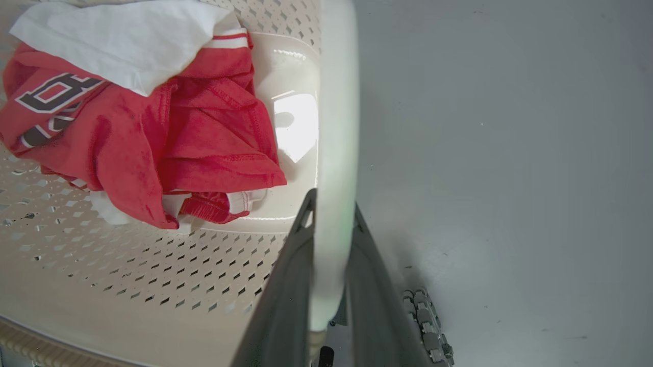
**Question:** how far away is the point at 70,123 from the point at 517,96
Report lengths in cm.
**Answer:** Close to 52.7 cm.

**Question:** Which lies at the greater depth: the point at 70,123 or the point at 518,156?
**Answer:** It would be the point at 518,156.

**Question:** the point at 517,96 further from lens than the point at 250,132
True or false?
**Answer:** True.

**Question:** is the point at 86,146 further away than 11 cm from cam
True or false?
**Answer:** True.

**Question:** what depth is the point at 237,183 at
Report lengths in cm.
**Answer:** 23.4 cm.

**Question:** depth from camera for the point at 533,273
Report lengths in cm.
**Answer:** The depth is 41.2 cm.

